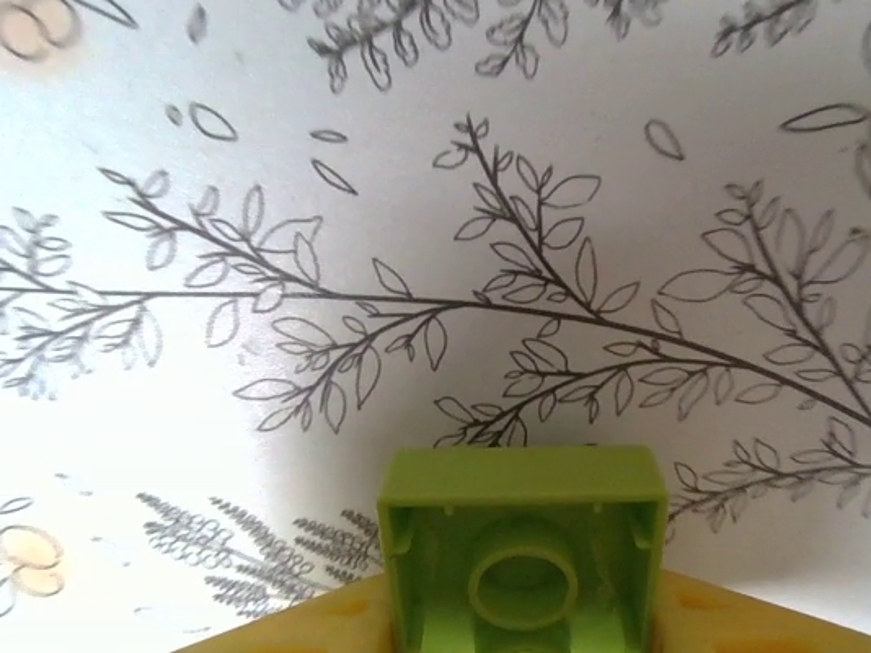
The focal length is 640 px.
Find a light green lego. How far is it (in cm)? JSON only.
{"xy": [526, 550], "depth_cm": 7.2}
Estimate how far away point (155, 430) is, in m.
0.085
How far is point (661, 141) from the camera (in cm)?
7.1
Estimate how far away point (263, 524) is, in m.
0.092
